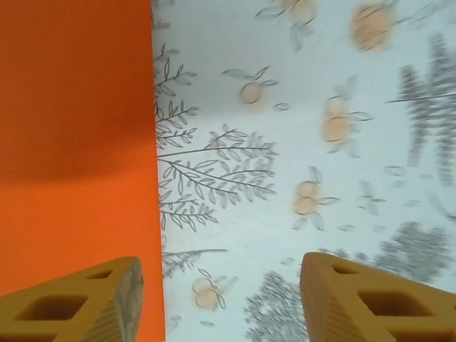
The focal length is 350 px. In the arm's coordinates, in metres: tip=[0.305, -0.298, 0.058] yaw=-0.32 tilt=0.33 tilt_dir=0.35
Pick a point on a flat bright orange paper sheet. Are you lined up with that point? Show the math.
Flat bright orange paper sheet: at (44, 108)
Where the gripper would land: (189, 200)
Offset right in the picture ≈ -0.049 m
Offset up in the picture ≈ 0.042 m
Picture right, in the arm's axes = (cos(yaw), sin(yaw)) = (cos(-0.32), sin(-0.32)) = (0.949, -0.315)
Picture up, in the arm's axes = (-sin(yaw), cos(yaw)) = (0.315, 0.949)
Move = offset right · picture right + offset up · picture up = -0.049 · (0.949, -0.315) + 0.042 · (0.315, 0.949) = (-0.033, 0.055) m
New position = tip + move = (0.305, -0.298) + (-0.033, 0.055) = (0.272, -0.243) m
Length of the move = √((-0.033)² + 0.055²) = 0.064 m
Lined up (within 0.02 m)? 0.064 ≥ 0.02, so no
